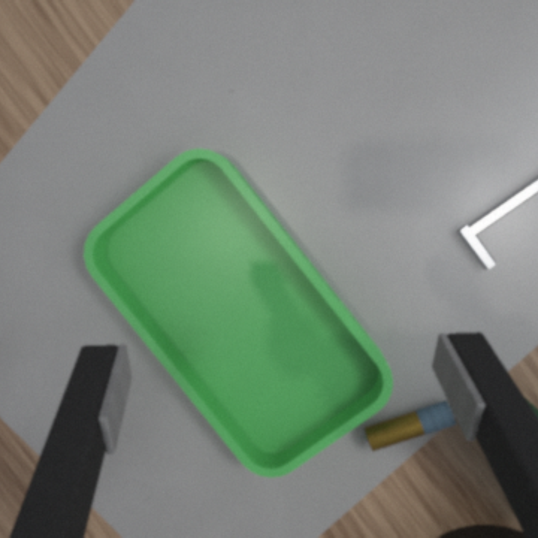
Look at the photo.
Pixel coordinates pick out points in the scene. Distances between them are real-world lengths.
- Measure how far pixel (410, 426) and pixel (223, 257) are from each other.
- Approx. 14.4 cm
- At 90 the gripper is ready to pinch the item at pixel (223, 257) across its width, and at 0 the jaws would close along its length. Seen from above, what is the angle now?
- Approx. 53 deg
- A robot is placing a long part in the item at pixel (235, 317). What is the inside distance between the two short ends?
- Approx. 16.8 cm
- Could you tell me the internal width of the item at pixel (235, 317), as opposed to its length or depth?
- Approx. 9.1 cm
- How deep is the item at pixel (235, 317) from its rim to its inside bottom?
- Approx. 1.9 cm
